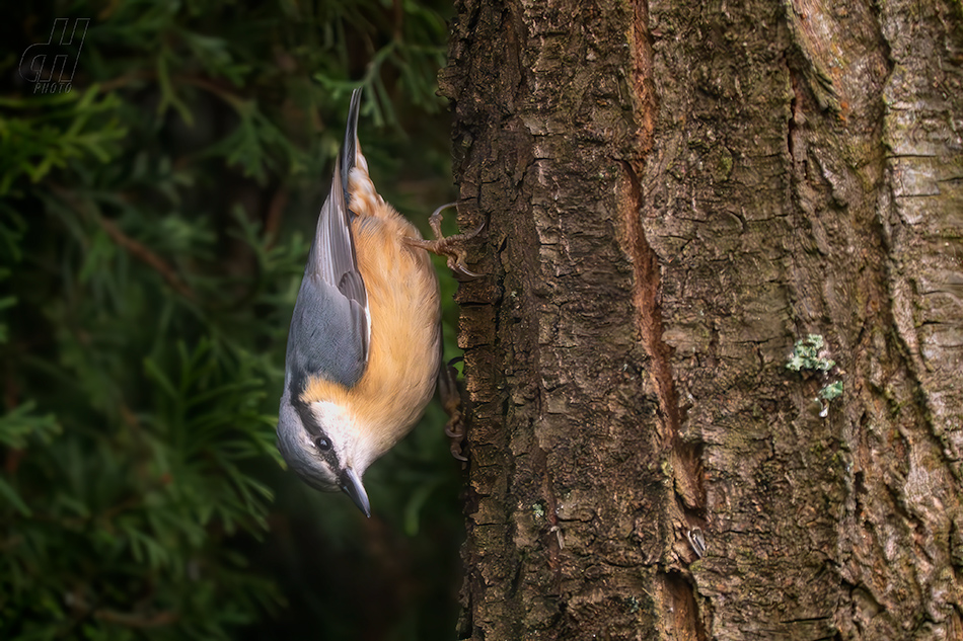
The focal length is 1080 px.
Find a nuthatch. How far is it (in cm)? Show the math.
Pixel: (360, 332)
Edge pixels: (336, 490), (360, 89)
Size in pixels = sqrt((360 - 336)^2 + (490 - 89)^2) = 402 px
True size: about 12.2 cm
Distance from the camera = focal length * true size / size in pixels = 1080 * 12.2 / 402 = 32.8 cm
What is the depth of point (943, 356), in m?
0.222
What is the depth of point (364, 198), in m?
0.354
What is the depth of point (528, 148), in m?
0.236
